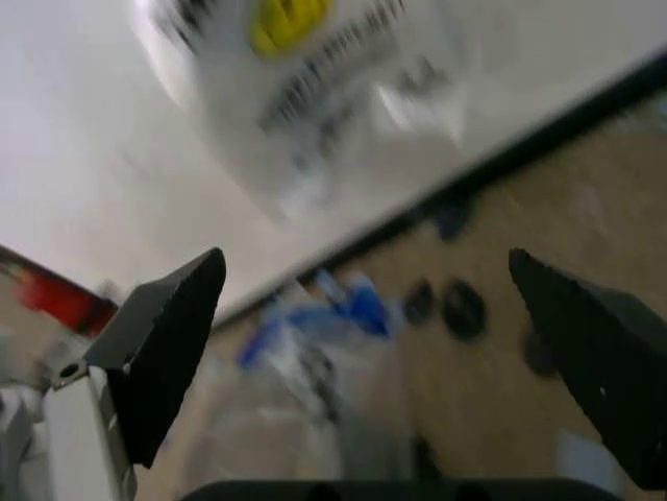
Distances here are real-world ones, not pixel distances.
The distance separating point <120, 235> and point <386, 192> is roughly 0.550 m.
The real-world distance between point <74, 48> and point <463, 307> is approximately 0.602 m.
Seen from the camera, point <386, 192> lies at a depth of 0.600 m.
